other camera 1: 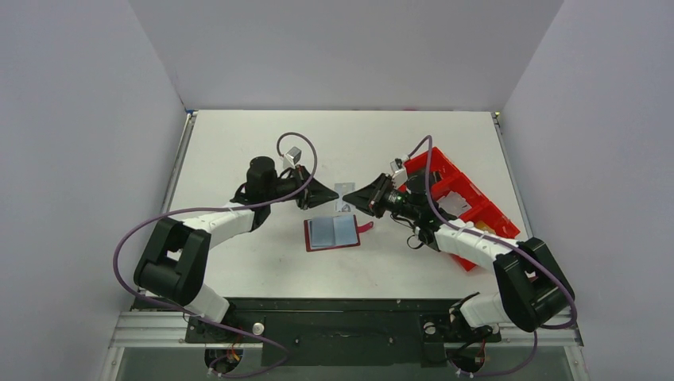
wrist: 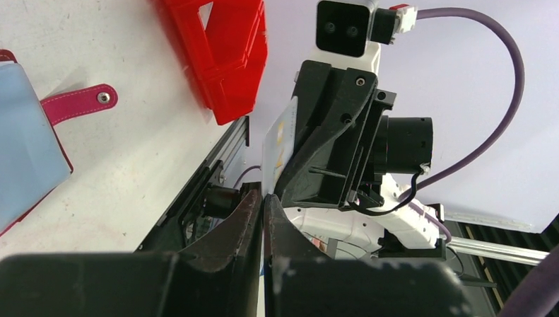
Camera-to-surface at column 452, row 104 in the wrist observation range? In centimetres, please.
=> 70.4 cm
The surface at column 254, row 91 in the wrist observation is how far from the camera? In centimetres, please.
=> 56.6 cm
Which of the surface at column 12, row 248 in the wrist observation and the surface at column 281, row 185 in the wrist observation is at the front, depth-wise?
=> the surface at column 281, row 185 in the wrist observation
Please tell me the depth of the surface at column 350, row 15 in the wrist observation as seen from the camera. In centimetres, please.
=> 22.9 cm
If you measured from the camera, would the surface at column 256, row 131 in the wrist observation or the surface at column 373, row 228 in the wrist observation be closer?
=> the surface at column 373, row 228 in the wrist observation
